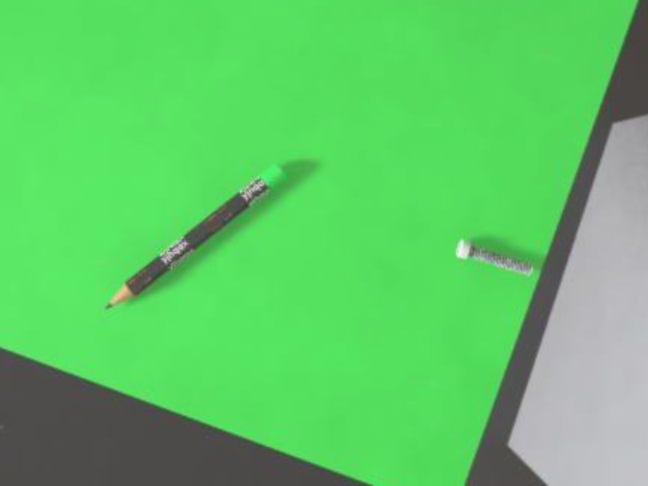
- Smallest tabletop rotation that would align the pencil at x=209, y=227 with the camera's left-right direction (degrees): 38 degrees
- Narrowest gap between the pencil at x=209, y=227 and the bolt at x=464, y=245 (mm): 96 mm
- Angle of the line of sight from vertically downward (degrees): 4 degrees
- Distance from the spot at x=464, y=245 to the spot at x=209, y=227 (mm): 130 mm
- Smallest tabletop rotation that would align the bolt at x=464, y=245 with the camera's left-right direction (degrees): 17 degrees
